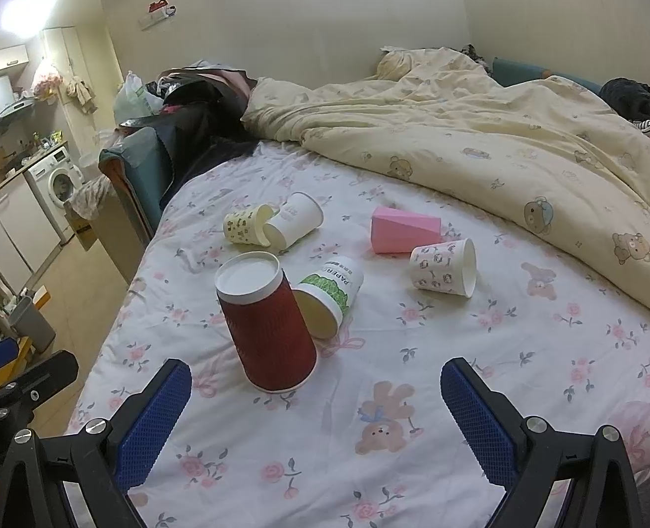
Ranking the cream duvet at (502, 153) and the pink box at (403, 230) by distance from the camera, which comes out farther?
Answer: the cream duvet
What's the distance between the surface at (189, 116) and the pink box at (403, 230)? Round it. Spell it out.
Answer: thirty-two inches
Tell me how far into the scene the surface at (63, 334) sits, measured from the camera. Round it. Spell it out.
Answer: forty-four inches
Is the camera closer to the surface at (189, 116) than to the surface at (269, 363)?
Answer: no
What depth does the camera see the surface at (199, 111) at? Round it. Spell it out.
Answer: thirty-seven inches
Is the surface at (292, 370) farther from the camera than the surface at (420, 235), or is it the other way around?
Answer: the surface at (420, 235)
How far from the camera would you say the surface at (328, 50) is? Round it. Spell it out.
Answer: fifty-four inches
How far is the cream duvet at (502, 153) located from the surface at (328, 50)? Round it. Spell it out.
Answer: fifty-two inches
